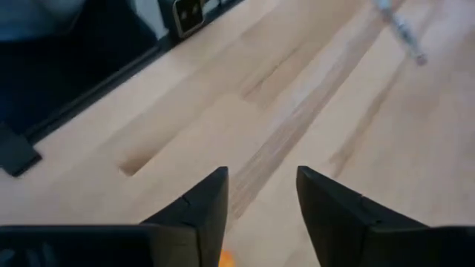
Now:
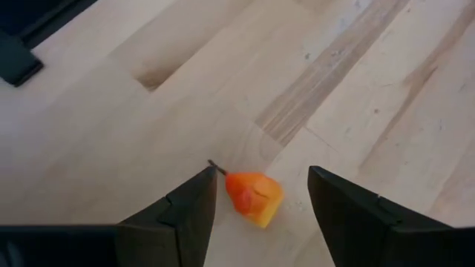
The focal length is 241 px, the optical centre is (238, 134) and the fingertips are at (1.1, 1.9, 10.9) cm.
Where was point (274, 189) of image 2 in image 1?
[225, 258]
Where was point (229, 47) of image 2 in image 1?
[195, 138]
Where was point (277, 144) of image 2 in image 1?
[232, 217]
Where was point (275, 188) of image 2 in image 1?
[226, 257]
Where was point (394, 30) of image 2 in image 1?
[319, 123]
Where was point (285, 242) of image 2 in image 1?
out of view
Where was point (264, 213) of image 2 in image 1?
out of view
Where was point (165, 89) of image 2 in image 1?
[141, 174]
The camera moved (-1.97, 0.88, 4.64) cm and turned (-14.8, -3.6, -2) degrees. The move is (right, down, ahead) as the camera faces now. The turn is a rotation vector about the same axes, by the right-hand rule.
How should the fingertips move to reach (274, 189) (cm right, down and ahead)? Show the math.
Match in image 1: (225, 258)
Lens distortion: small
With the camera's turn undone = (225, 258) rotated by (14.8, 3.6, 2) degrees = (238, 187)
Disparity in x = 238 - 274 = -36 px
Pixels from centre = 238 - 238 = 0 px
Depth = (focal length * move right - pixels from centre * move ahead) / disparity = (241 * (-1.97) - 0 * 4.64) / (-36) = (-474.77 - 0) / (-36) = -474.77 / (-36) = 13.2 cm
Right of the camera = (x - centre x) * depth / focal length = (274 - 238) * 13.2 / 241 = 2.0 cm
Down from the camera = (y - centre y) * depth / focal length = (189 - 134) * 13.2 / 241 = 3.0 cm
Offset = (right, down, depth) - fingertips = (2.0, 3.0, 13.2) - (1.1, 1.9, 10.9) = (0.9, 1.1, 2.3) cm
If I closed now, would that point be between the fingertips? no
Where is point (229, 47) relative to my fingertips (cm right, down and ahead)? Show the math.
Match in image 1: (195, 138)
Lens distortion: small
With the camera's turn undone = (195, 138) rotated by (14.8, 3.6, 2) degrees = (210, 74)
Disparity in y = 74 - 47 = 27 px
Pixels from centre = 74 - 134 = -60 px
Depth = (focal length * move down - pixels from centre * move ahead) / disparity = (241 * 0.88 - (-60) * 4.64) / 27 = (212.08 - (-278.4)) / 27 = 490.48 / 27 = 18.2 cm
Right of the camera = (x - centre x) * depth / focal length = (229 - 238) * 18.2 / 241 = -0.7 cm
Down from the camera = (y - centre y) * depth / focal length = (47 - 134) * 18.2 / 241 = -6.6 cm
Offset = (right, down, depth) - fingertips = (-0.7, -6.6, 18.2) - (1.1, 1.9, 10.9) = (-1.8, -8.5, 7.3) cm
If I closed now, would that point be between the fingertips? no
